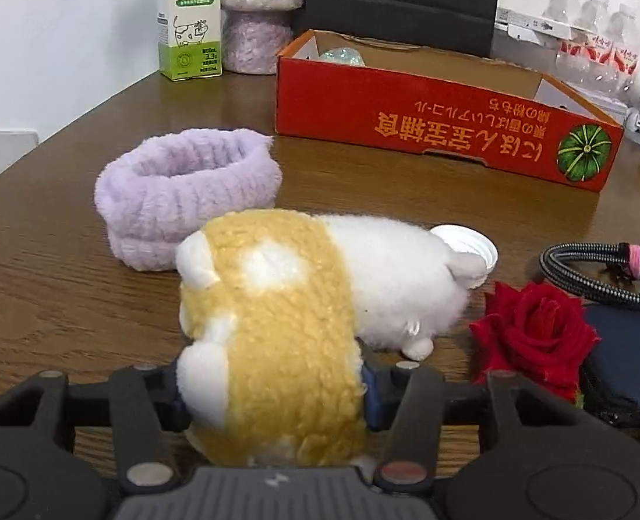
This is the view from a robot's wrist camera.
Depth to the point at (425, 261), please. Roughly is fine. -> ~16 centimetres.
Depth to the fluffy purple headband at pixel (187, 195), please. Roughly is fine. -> ~18 centimetres.
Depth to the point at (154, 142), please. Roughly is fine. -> ~20 centimetres.
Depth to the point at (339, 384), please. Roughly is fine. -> ~11 centimetres.
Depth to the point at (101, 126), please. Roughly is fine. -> ~37 centimetres.
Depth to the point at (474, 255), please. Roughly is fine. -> ~16 centimetres.
